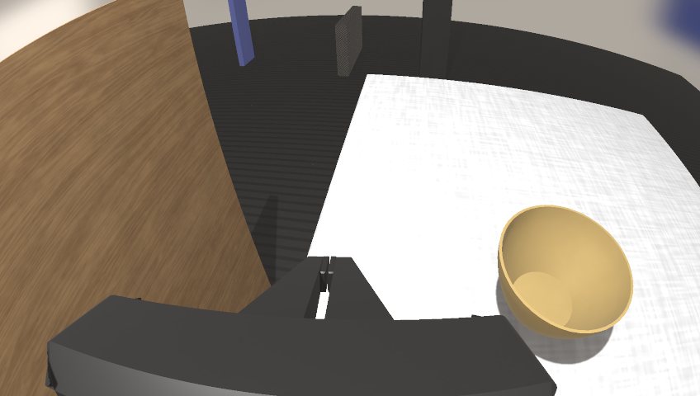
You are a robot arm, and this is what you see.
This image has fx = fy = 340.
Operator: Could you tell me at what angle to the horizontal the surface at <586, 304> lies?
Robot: About 58 degrees.
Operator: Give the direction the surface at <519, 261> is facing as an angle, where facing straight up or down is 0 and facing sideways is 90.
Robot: About 58 degrees.
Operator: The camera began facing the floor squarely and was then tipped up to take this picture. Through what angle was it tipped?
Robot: About 47 degrees.
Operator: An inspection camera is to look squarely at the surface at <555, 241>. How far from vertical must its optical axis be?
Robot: About 63 degrees.
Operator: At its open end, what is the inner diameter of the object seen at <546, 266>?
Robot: About 100 mm.
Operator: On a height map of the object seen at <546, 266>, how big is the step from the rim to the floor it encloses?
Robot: About 50 mm.
